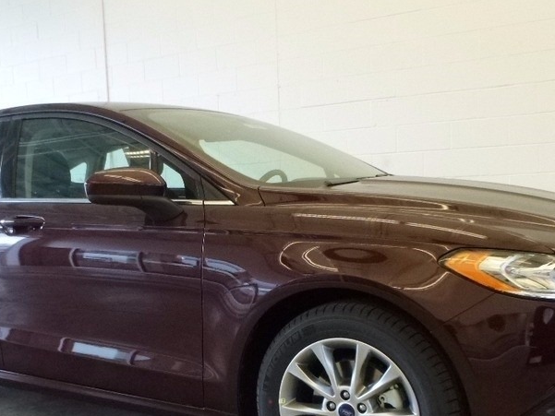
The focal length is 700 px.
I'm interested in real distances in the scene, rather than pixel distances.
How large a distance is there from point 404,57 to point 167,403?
3605mm

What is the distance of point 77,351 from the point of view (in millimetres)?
2494

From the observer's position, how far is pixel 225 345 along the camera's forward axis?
2191mm

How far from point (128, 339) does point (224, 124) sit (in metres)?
1.01

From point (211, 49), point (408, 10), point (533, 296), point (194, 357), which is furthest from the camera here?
point (211, 49)

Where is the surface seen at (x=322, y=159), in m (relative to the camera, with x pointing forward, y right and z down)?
(2.99, 0.19, -0.20)

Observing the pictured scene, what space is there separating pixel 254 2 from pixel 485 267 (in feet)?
14.7

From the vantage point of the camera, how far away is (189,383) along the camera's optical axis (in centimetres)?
227

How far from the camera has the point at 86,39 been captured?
23.0 ft

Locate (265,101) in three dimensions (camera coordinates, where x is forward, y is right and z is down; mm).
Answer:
(5851, -104, -877)

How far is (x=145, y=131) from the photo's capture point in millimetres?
2515

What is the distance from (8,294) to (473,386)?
177 centimetres

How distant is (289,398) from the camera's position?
2.10 metres

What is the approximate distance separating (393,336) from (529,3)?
3.56 metres

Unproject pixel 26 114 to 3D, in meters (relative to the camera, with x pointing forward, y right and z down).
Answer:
(2.85, -1.03, -0.38)

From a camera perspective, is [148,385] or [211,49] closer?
[148,385]

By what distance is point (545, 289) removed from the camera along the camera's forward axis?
1838 mm

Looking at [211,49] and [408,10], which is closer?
[408,10]

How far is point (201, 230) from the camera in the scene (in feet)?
7.43

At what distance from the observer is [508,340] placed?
71.9 inches

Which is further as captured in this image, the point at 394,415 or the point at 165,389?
the point at 165,389

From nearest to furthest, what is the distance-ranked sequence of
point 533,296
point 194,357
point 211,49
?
1. point 533,296
2. point 194,357
3. point 211,49

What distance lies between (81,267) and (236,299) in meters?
0.66
